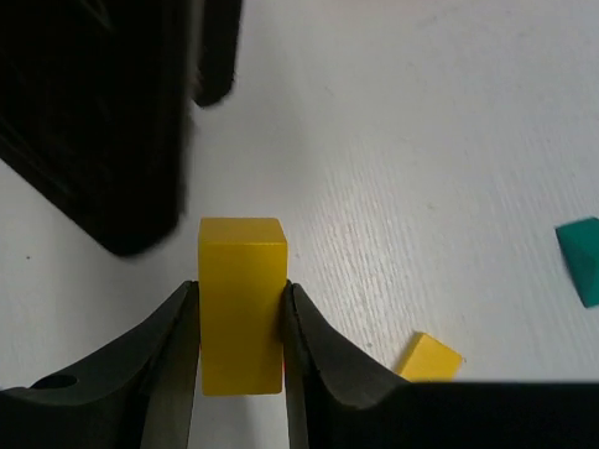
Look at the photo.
[INFO] the spot at (104, 271) depth estimate: 276 mm
[INFO] estimated 3D distance, the spot at (264, 173) to the spot at (336, 203): 46 mm
[INFO] depth reading for the spot at (588, 302): 283 mm
